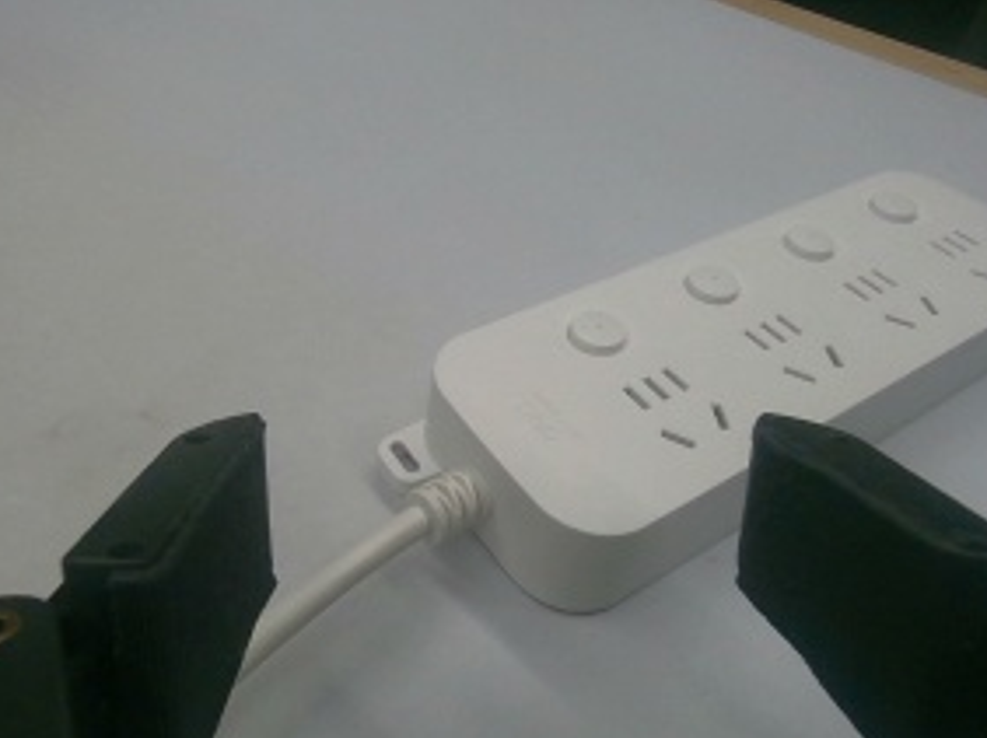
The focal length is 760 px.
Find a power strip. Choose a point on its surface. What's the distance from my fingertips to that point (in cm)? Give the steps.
Where the fingertips would meet: at (482, 460), depth: about 11.2 cm
Power strip: at (771, 365), depth: about 18.5 cm
Forward = object depth - fingertip depth = 18.5 - 11.2 = 7.3 cm
Right of the fingertips: about 7.6 cm
Down from the fingertips: about -1.9 cm
Distance = sqrt(forward^2 + right^2 + down^2) = sqrt(7.3^2 + 7.6^2 + (-1.9)^2) = 10.7 cm
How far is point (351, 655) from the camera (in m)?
0.16
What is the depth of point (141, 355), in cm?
22.1
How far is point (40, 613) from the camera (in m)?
0.07
